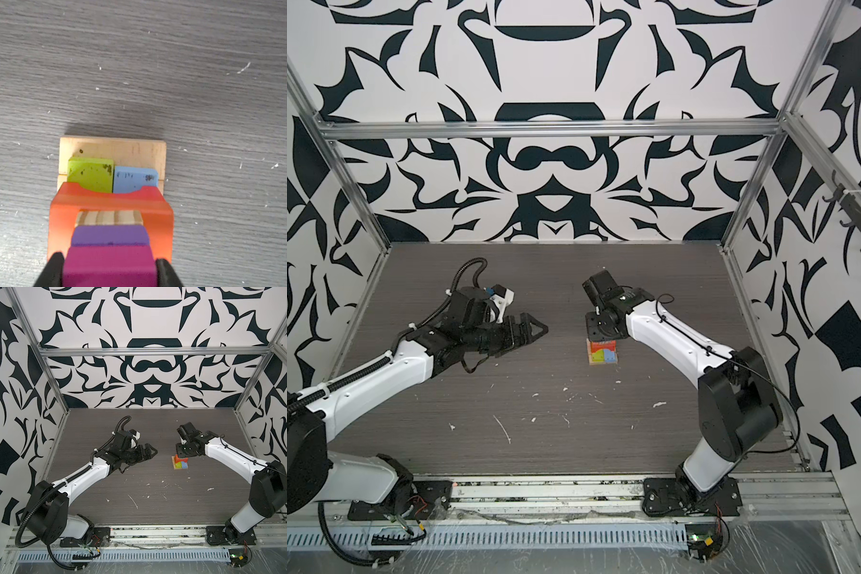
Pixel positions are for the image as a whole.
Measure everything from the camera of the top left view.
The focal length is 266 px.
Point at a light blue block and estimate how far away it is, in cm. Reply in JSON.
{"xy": [133, 179], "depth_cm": 16.8}
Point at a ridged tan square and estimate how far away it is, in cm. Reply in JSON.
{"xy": [109, 217], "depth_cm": 11.2}
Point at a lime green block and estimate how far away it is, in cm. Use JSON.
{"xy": [91, 174], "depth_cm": 16.9}
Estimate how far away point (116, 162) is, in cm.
18.3
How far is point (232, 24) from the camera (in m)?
0.193
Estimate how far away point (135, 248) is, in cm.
8.5
